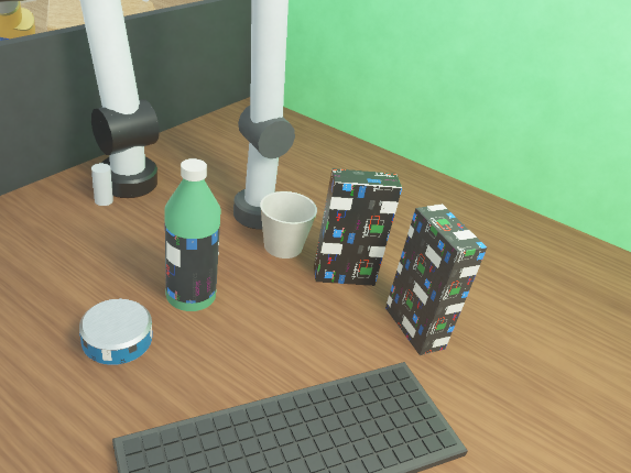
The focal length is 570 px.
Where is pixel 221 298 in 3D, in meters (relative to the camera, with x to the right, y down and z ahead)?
(-0.130, 0.086, 0.779)

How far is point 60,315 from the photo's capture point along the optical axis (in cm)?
70.9

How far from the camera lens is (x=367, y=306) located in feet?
2.663

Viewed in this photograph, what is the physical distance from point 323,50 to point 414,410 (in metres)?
0.811

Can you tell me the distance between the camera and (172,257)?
70.4 centimetres

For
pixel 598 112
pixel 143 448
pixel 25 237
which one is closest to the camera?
pixel 143 448

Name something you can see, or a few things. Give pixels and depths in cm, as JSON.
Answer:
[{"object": "keyboard", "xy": [295, 442], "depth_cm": 60.2}, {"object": "box", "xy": [433, 277], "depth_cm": 69.9}, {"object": "can", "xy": [116, 331], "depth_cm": 65.7}, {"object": "bottle", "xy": [192, 240], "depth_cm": 67.9}]

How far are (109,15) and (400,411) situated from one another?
0.683 m

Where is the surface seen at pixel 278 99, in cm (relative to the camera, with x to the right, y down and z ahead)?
(-5.4, -19.6, 80.6)

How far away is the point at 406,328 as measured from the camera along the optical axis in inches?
30.26

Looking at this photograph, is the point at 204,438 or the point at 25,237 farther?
the point at 25,237

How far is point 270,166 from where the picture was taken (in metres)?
0.871

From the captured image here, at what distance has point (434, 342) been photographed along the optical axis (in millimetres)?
745

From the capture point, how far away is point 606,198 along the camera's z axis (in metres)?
1.012

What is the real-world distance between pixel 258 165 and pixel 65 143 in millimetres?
386

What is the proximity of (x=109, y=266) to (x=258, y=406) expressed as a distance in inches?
12.67

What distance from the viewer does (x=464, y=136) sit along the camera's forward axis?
1108 millimetres

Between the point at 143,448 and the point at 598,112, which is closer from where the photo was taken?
the point at 143,448
